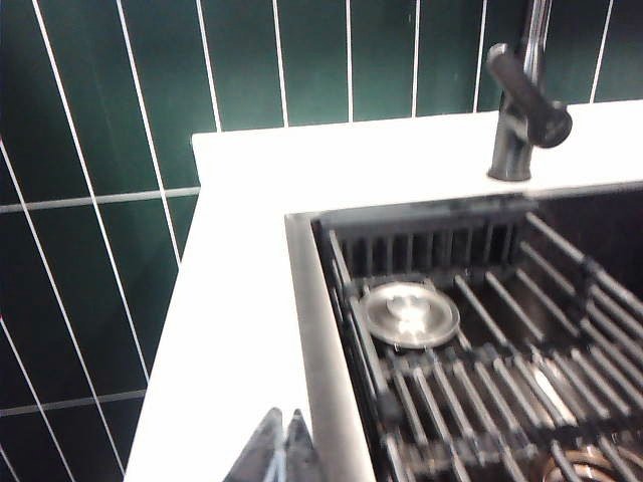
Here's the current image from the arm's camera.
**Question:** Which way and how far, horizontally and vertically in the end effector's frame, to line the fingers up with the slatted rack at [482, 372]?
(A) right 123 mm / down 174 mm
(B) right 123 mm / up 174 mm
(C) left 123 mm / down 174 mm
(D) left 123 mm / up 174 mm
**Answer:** A

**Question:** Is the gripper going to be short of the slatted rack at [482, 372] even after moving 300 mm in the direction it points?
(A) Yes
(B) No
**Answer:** B

